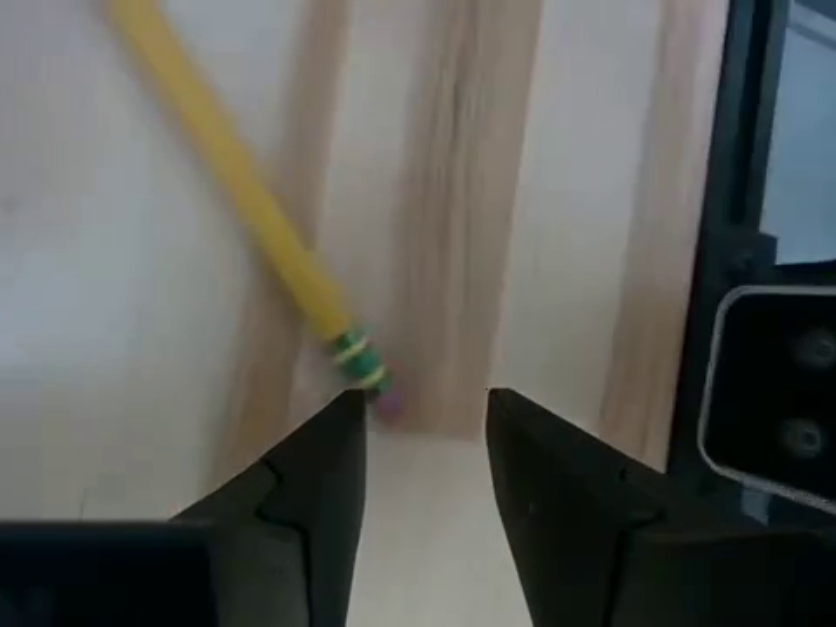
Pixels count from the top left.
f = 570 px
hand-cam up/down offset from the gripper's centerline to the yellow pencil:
up: 61 millimeters
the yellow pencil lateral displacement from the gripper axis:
left: 49 millimeters
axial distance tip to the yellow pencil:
20 millimeters
